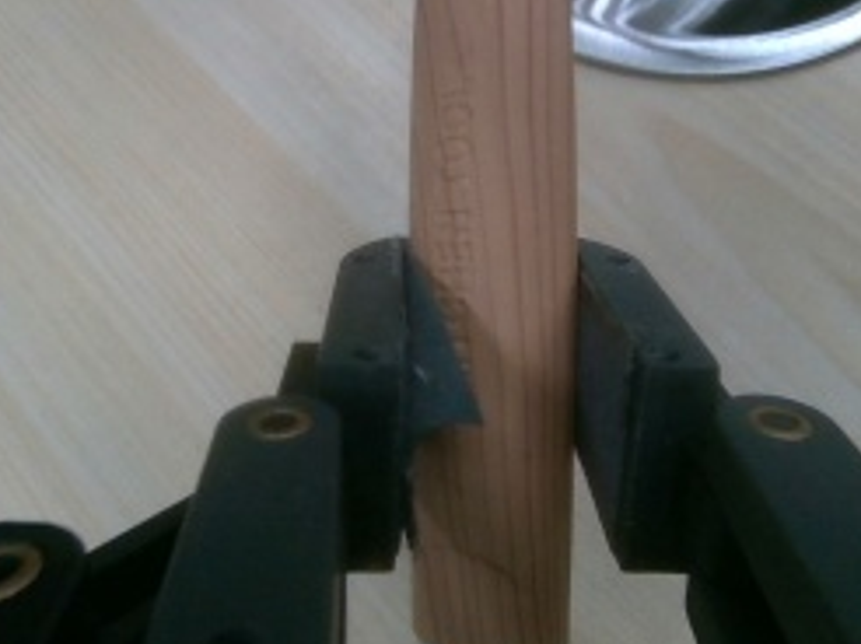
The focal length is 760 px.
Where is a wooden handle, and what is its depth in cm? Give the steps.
Pixel: (491, 33)
Edges: (414, 246), (575, 246)
Span in pixels = 575 - 414 = 161 px
True span ≈ 1.9 cm
Distance = focal length * true span / span in pixels = 760 * 1.9 / 161 = 9.0 cm
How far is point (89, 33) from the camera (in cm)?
18.9
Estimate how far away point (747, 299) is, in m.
0.154
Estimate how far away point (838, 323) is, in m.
0.151
